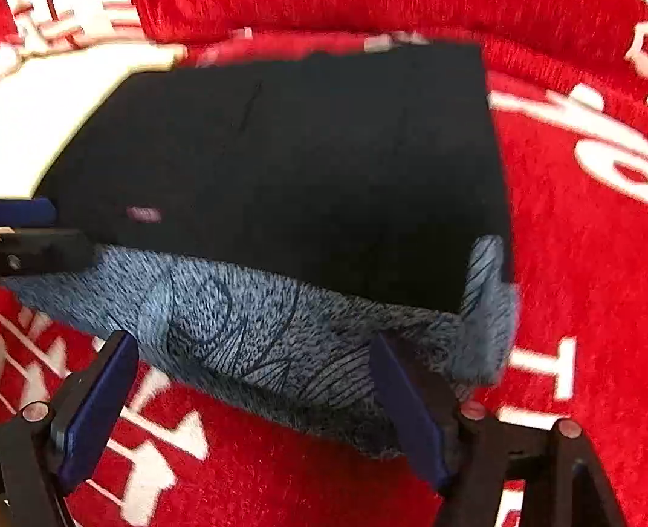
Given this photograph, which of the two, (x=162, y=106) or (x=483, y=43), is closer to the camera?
(x=162, y=106)

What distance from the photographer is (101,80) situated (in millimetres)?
384

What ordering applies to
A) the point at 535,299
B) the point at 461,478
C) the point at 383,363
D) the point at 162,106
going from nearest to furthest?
the point at 461,478 → the point at 383,363 → the point at 535,299 → the point at 162,106

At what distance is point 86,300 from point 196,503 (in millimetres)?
121

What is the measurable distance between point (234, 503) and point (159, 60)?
48.8 centimetres

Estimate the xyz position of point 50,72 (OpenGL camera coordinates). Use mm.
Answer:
(-429, 309, -415)

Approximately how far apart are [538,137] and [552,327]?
155 mm

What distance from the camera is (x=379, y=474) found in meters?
0.152

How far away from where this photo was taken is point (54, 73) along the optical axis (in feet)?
1.346

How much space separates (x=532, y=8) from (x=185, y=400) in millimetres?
436

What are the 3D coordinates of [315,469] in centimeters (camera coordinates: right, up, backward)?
(0.0, -9.7, -15.7)

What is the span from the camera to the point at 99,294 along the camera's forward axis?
0.163m

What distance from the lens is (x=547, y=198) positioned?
8.38 inches

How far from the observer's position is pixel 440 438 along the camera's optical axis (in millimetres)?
72

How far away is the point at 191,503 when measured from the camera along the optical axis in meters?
0.151

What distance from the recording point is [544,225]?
202 millimetres

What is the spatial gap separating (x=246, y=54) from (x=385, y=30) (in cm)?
16.3

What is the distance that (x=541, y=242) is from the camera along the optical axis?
19.7 cm

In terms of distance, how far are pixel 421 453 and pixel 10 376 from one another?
267 mm

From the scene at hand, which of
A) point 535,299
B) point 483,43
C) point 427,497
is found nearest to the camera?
point 427,497

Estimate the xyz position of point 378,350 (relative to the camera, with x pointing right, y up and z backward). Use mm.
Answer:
(18, -27, -113)

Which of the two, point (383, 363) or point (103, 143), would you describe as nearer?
point (383, 363)

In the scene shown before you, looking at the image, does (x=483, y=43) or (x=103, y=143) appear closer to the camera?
(x=103, y=143)
